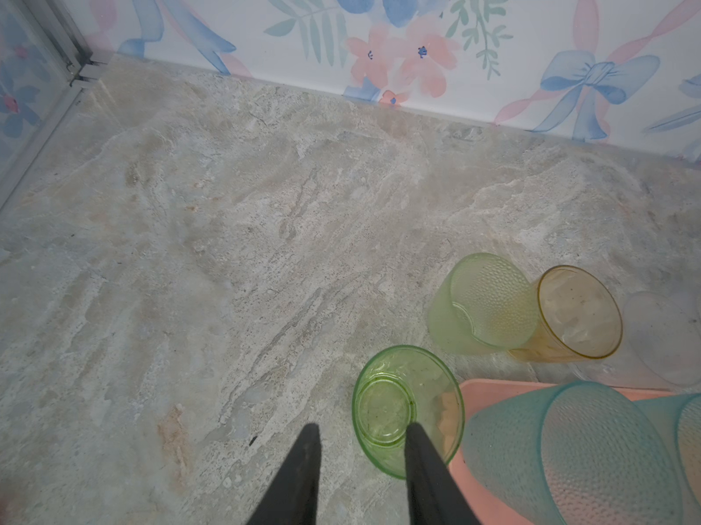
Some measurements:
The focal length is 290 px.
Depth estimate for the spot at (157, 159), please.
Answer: 34.0 cm.
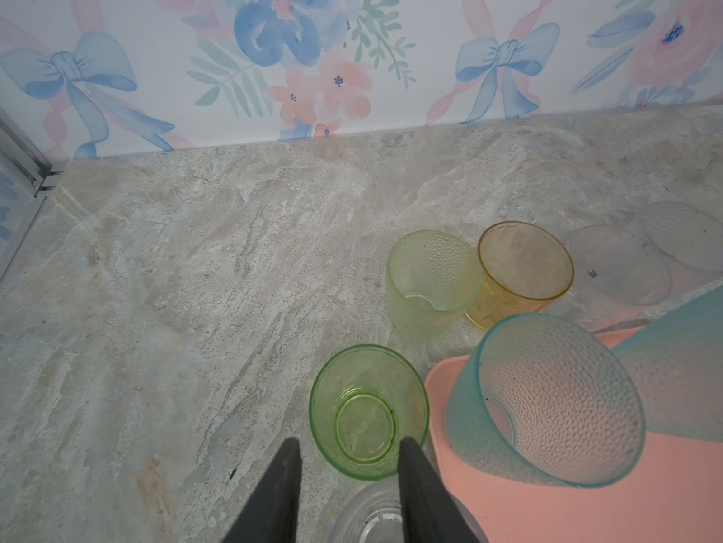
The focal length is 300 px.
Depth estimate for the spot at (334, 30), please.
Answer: 38.9 cm.
